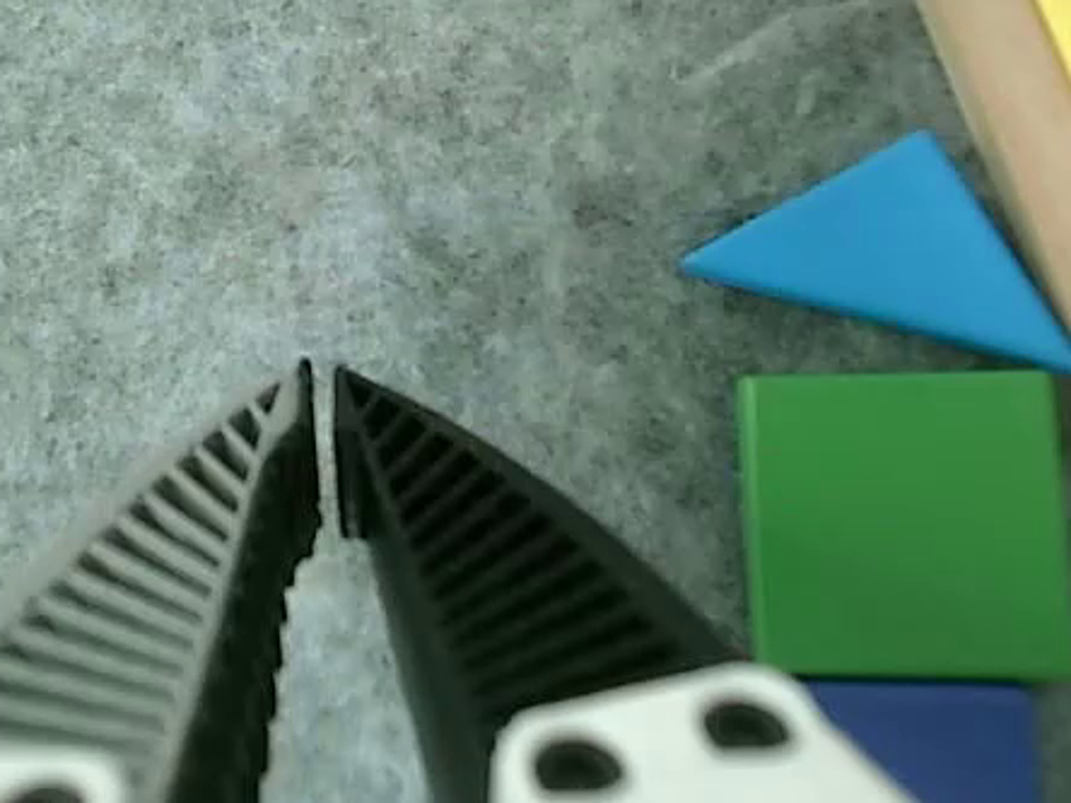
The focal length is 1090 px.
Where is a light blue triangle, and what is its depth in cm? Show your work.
Position in the image: (891, 261)
Endpoints: (881, 322), (931, 133)
Size in the image = sqrt((931 - 881)^2 + (322 - 133)^2) = 196 px
True size: about 2.4 cm
Distance = focal length * true size / size in the image = 1090 * 2.4 / 196 = 13.3 cm
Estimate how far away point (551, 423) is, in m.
0.15
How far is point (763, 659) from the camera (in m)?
0.13
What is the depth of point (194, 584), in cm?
9.1
